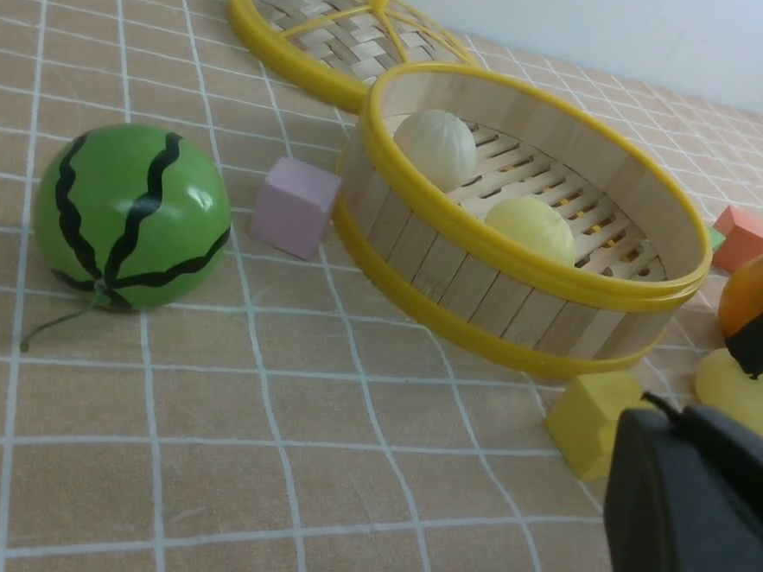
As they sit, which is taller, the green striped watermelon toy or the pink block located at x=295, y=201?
the green striped watermelon toy
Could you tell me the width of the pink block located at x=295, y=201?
approx. 3.7 cm
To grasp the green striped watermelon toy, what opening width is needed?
approx. 7.3 cm
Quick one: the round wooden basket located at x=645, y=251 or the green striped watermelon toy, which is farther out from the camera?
the round wooden basket
